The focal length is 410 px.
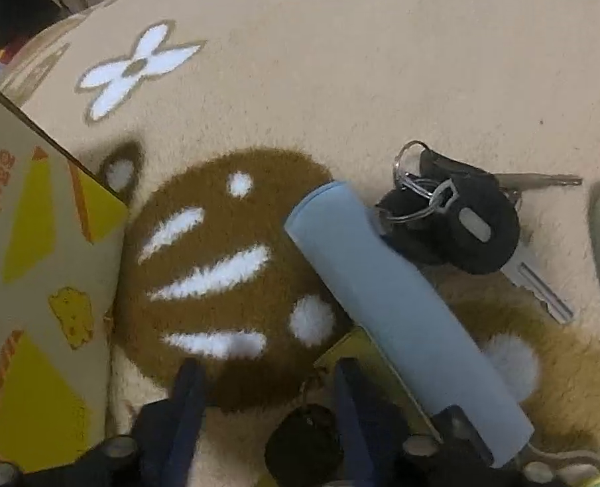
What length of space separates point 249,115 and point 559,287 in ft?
0.518

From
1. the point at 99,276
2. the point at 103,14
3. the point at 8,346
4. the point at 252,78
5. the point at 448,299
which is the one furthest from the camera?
the point at 103,14

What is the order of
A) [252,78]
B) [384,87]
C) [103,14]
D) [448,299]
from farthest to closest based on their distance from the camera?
1. [103,14]
2. [252,78]
3. [384,87]
4. [448,299]

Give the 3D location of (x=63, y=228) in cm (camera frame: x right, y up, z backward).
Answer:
(-9.2, 0.7, -14.1)

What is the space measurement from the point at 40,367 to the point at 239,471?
0.269 feet

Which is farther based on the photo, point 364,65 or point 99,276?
point 364,65

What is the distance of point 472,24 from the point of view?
190 mm

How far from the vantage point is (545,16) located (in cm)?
18.3

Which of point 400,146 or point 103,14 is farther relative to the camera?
point 103,14

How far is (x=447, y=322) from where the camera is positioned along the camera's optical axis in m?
0.118

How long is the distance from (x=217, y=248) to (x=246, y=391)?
6.0 centimetres

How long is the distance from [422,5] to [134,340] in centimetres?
23.8

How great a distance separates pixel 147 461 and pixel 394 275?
88mm

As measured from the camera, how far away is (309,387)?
13.9 cm

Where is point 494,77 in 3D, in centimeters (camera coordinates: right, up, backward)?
(9.6, 8.1, -17.2)

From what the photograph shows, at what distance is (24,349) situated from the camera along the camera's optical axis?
11.2 cm

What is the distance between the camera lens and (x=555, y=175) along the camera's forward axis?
146 millimetres

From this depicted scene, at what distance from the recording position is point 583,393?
0.367 ft

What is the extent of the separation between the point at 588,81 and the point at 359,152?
0.132 metres

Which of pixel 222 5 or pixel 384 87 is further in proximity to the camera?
pixel 222 5

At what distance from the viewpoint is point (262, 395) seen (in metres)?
0.142

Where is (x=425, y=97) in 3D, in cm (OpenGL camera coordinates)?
(5.9, 6.8, -17.6)

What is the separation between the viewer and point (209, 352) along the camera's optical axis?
153 millimetres
